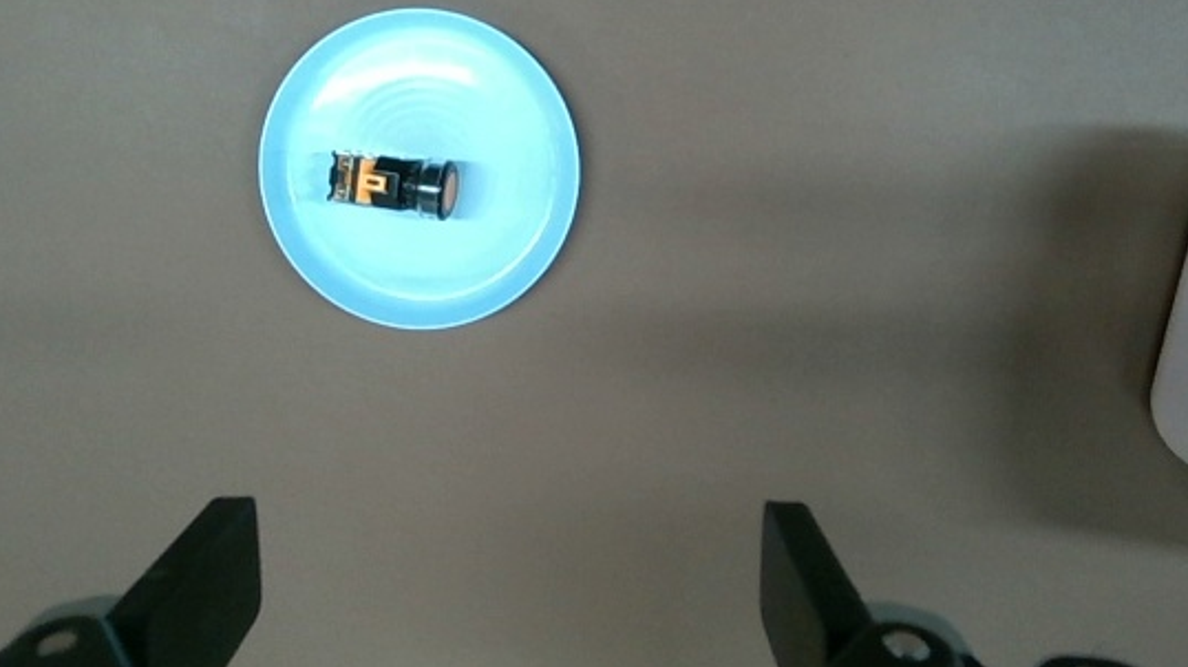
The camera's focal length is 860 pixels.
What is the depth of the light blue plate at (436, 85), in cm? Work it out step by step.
Physical span ≈ 18.8 cm
Edges: (259, 168), (579, 168)
Span in pixels = 579 − 259 = 320 px
Distance from the camera = focal length × physical span / span in pixels = 860 × 18.8 / 320 = 50.5 cm
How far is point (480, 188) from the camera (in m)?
0.51
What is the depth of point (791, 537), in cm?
13.5
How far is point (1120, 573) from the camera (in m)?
0.55
